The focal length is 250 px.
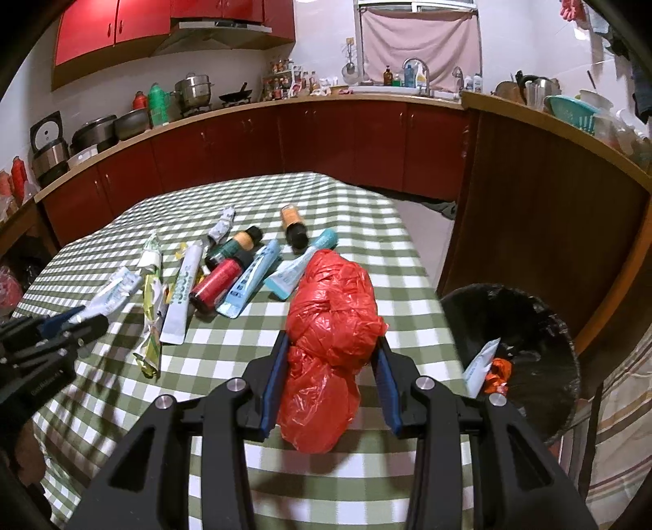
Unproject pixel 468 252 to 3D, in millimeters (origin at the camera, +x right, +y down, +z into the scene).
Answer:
(377, -62, 603)

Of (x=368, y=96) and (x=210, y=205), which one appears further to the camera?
(x=368, y=96)

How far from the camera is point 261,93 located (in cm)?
191.8

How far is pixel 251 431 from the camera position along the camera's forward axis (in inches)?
2.39

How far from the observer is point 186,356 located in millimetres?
162

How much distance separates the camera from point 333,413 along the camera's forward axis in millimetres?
91

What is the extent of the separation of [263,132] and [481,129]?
66.85 inches

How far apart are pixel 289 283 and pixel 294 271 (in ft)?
0.038

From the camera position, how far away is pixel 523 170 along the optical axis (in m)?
0.398

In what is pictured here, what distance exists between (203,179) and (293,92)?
121.1 centimetres

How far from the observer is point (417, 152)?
4.758 ft

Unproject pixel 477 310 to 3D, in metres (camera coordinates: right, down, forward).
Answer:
(0.196, 0.045, 0.286)

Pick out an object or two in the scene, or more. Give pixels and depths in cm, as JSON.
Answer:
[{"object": "crumpled red plastic bag", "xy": [332, 326], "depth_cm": 10.2}, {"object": "yellow wrapper", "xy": [151, 314], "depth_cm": 17.5}, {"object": "white tube", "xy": [183, 292], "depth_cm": 19.1}, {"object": "red bottle", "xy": [216, 281], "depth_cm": 19.7}, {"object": "white wrapper", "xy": [481, 365], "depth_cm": 25.5}, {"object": "black-lined trash bin", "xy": [526, 326], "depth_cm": 26.2}]

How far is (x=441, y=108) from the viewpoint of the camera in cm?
118.3

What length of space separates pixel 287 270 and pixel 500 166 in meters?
0.532

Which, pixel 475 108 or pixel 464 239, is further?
pixel 464 239

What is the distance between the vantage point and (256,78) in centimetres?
181.3

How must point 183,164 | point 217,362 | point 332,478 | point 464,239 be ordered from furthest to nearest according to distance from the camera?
1. point 183,164
2. point 464,239
3. point 217,362
4. point 332,478
